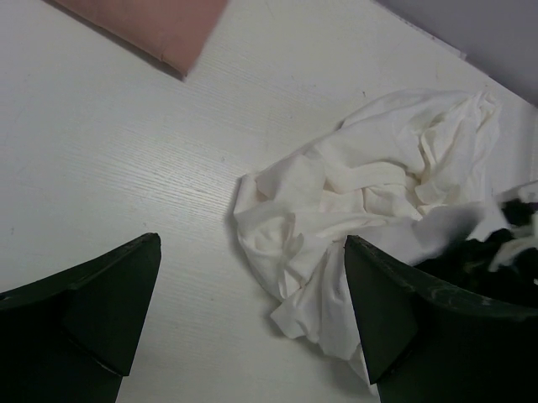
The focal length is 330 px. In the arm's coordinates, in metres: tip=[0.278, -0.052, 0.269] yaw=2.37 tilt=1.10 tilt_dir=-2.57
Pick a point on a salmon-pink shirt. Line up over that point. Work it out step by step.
Salmon-pink shirt: pixel (156, 25)
Spot straight below the gripper: (170, 252)
Gap right in the image ≈ -0.034 m
Gap up in the image ≈ 0.256 m
Image right, in the arm's axes = (cos(yaw), sin(yaw)) = (cos(2.37), sin(2.37)) = (-0.717, 0.697)
Image up, in the arm's axes = (-sin(yaw), cos(yaw)) = (-0.697, -0.717)
Move = gap right * image right + gap up * image up = -0.034 * (-0.717, 0.697) + 0.256 * (-0.697, -0.717) = (-0.154, -0.207) m
Goal = tip + move = (0.278, -0.052) + (-0.154, -0.207) = (0.124, -0.259) m
Length of the move = sqrt((-0.154)^2 + (-0.207)^2) = 0.258 m
Lined up before moving (within 0.02 m)? 0.258 >= 0.02, so no
